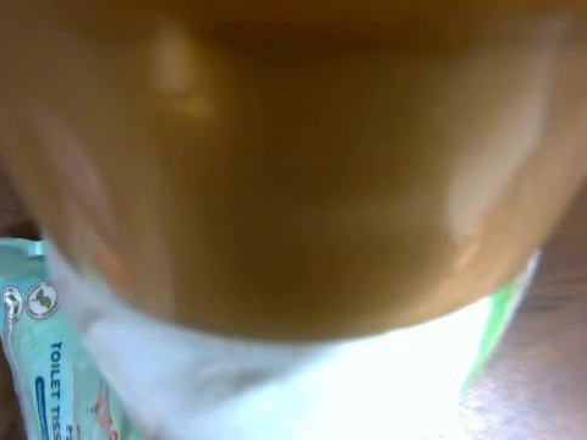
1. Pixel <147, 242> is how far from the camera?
Roughly 18.9 centimeters.
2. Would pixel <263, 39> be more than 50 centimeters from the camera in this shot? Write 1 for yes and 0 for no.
0
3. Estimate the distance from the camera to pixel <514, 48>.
Approximately 25.3 centimeters.
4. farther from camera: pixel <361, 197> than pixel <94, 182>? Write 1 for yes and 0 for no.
1
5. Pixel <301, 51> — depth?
Approximately 21.7 centimeters.
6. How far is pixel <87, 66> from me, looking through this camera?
The camera is 18.8 centimeters from pixel <87, 66>.
